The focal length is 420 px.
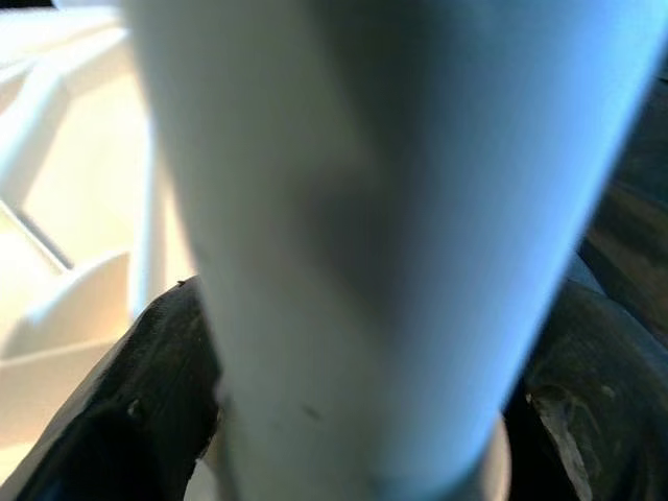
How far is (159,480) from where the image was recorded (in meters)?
0.065

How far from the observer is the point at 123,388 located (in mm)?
62

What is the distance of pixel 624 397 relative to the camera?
60mm

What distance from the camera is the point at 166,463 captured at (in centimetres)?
6.5

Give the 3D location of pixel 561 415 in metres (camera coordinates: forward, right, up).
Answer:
(0.067, 0.037, -0.028)

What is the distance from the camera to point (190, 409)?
68 millimetres

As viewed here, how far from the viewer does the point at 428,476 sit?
0.215 ft

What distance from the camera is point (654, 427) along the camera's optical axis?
0.157 ft

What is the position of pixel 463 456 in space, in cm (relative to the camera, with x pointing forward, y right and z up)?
(6.9, 2.2, -3.5)

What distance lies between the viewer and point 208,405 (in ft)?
0.238

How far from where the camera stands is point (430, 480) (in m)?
0.065

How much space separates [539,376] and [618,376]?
0.011m

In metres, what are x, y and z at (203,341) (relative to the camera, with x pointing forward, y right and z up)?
(0.071, -0.022, -0.017)

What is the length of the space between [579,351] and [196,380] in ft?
0.206
